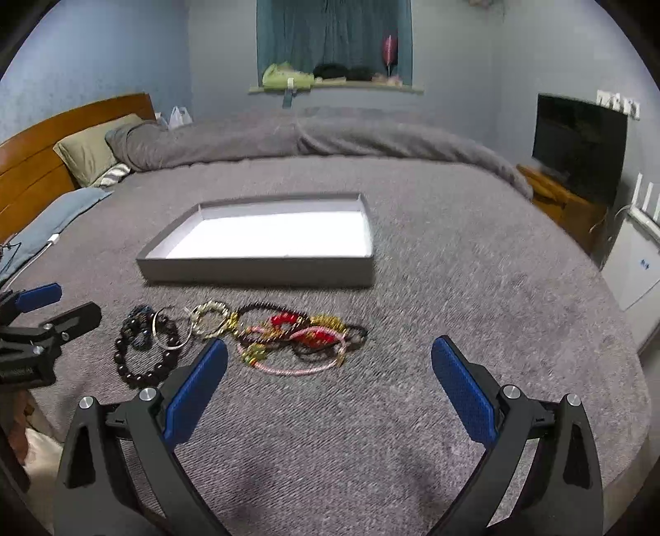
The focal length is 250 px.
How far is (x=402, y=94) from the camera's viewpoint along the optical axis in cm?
184.0

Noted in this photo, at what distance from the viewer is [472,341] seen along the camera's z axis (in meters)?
0.20

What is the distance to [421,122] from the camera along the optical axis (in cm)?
112.2

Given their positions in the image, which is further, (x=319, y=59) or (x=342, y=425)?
(x=319, y=59)

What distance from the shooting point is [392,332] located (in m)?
0.21

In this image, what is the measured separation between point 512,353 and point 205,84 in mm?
2912

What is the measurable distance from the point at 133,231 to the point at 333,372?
0.52 m

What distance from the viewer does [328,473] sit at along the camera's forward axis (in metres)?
0.13

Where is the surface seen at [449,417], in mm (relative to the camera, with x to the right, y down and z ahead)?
(94, 114, 154)

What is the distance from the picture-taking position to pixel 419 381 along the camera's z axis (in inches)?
7.07

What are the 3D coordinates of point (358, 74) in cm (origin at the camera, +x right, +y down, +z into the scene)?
(31.2, -195.2, 197.3)

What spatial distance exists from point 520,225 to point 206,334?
502 millimetres

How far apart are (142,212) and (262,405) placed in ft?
1.98

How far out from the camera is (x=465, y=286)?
9.62 inches

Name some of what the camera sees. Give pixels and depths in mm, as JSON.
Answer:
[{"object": "box", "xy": [260, 272], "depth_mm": 251}]

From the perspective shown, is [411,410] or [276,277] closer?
[411,410]

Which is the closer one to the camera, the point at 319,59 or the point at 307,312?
the point at 307,312

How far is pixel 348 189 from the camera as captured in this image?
0.51m
